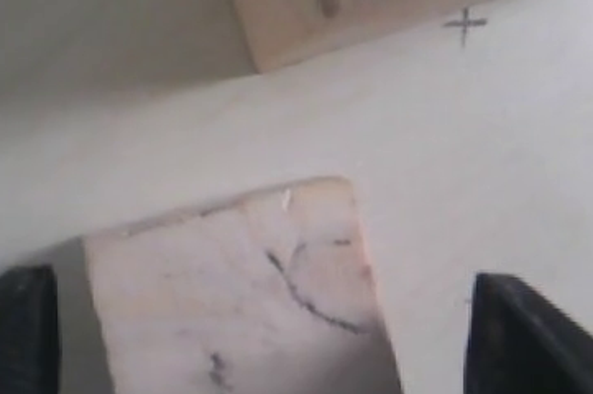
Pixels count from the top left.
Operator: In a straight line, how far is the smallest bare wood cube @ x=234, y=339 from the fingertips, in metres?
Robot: 0.009 metres.
